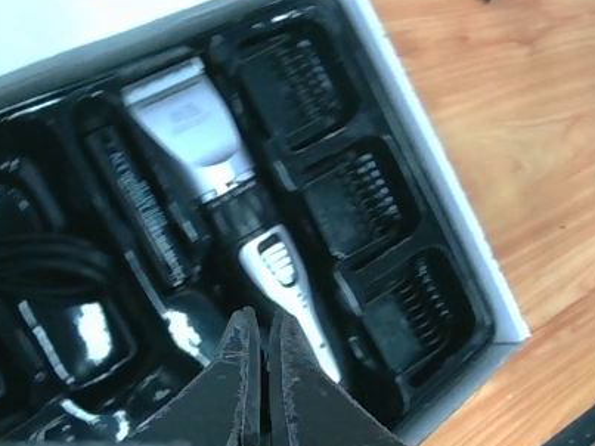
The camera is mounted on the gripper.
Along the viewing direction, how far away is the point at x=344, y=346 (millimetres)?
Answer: 289
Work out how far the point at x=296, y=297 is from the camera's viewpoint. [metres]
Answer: 0.270
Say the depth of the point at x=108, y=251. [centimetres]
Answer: 23.8
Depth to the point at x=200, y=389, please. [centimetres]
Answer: 9.4
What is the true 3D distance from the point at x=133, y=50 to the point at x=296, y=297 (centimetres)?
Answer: 12.0
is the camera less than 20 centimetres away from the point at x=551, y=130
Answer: No.
